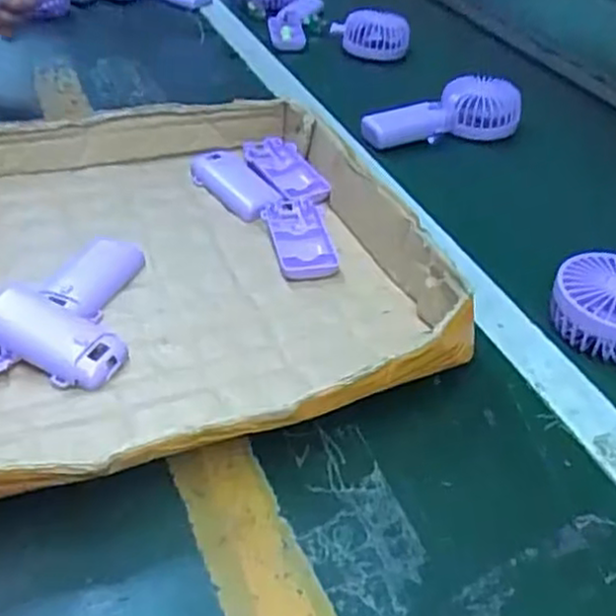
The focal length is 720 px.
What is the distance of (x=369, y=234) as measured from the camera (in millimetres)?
601

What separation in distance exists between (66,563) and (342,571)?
0.141 m

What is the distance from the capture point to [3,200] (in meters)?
0.618

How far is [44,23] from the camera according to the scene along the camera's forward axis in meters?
1.004

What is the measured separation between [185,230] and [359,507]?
0.295m

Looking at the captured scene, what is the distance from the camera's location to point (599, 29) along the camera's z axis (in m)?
1.256

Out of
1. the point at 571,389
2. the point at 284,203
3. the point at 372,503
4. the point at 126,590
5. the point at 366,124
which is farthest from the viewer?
the point at 366,124

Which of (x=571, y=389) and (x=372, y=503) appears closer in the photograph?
(x=372, y=503)

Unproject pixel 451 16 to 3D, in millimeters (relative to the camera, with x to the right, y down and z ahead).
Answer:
(222, -450, 1082)

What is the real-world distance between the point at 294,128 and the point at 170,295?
9.88 inches

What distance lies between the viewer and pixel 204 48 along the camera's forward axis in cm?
94.9

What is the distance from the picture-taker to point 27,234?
0.583 m

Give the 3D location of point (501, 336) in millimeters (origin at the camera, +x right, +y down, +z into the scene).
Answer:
(143, 20, 530)

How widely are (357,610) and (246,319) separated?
22.1cm

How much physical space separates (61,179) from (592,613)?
53.7cm

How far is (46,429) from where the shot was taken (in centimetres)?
42.6

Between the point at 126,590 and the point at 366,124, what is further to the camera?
the point at 366,124

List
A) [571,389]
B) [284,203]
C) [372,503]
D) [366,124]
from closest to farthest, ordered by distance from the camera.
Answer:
1. [372,503]
2. [571,389]
3. [284,203]
4. [366,124]

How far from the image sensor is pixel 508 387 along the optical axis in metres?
0.483

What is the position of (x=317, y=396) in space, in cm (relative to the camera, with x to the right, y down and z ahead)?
(0.5, 4.8, 40.0)

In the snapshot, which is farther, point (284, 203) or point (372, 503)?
point (284, 203)

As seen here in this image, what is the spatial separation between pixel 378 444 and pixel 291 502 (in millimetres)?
68

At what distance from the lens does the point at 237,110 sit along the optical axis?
0.699 metres
